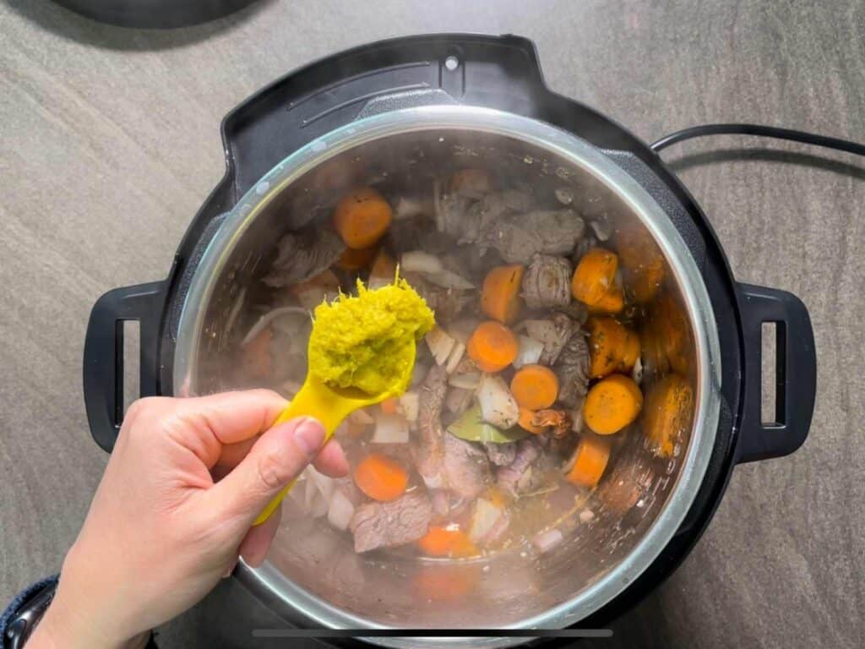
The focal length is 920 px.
What does the black pot handle at (786, 373) measure across in cm?
Answer:
2.9 cm
Check the length of the beef chunk at (431, 427). Use cm.
Answer:
5.9 cm
Which one is more in the foreground, the yellow measuring spoon or the chopped onion at (268, 321)?
Answer:
the yellow measuring spoon
